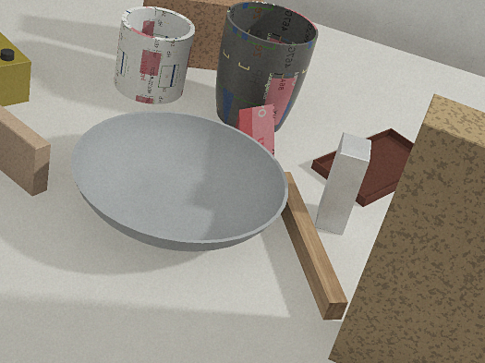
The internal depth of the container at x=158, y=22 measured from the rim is 6.8 centimeters.
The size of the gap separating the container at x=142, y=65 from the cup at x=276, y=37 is 2.8 centimeters.
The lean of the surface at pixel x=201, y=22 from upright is 0 degrees.
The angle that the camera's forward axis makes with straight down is 55 degrees.
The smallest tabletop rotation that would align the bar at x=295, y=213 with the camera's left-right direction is 77 degrees.
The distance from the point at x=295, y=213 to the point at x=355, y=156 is 7.1 centimeters.
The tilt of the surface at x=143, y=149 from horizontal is 37 degrees.
